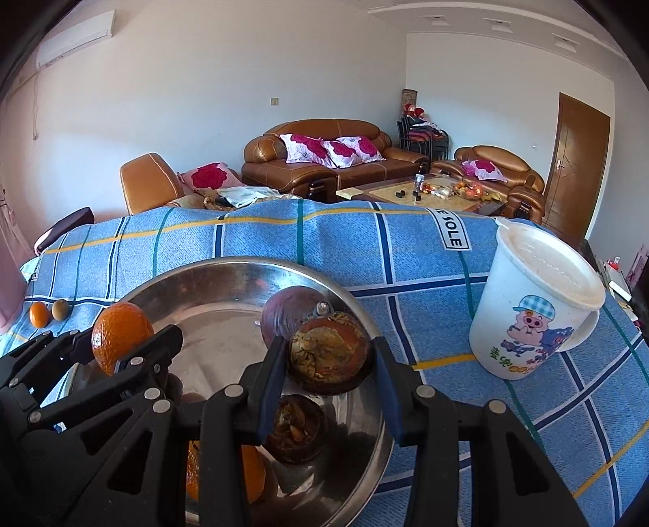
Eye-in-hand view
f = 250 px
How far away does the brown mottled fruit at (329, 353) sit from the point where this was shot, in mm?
104 millimetres
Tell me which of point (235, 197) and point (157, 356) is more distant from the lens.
point (235, 197)
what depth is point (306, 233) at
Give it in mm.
225 millimetres
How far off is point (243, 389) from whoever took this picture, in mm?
73 millimetres
